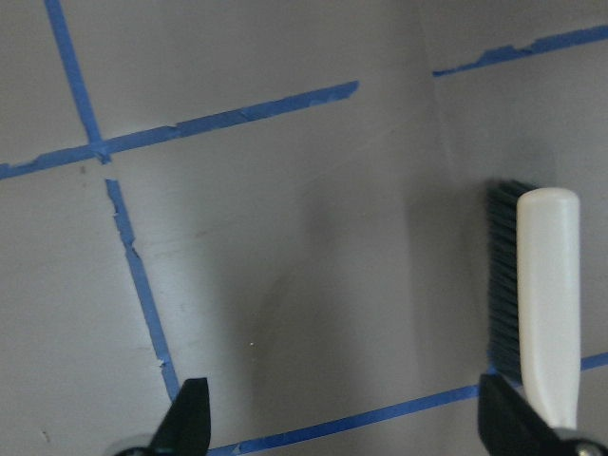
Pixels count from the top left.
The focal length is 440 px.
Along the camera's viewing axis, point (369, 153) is 31.1 centimeters out.
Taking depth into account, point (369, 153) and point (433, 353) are 15.8 centimeters apart.
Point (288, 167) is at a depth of 31.0 centimeters.
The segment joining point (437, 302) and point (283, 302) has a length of 11.4 centimeters.
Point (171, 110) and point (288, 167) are 8.8 centimeters apart.
